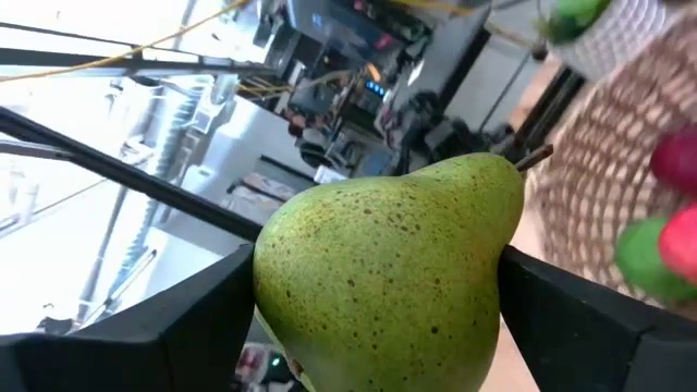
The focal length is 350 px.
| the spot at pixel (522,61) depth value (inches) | 105 |
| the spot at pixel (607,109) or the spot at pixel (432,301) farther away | spot at pixel (607,109) |
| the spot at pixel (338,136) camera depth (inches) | 154 |
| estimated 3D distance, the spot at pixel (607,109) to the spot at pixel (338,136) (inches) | 143 |
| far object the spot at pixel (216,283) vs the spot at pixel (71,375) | spot at pixel (216,283) |
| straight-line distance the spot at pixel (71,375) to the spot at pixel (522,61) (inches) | 124 |
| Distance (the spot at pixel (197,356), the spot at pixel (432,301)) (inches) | 2 |
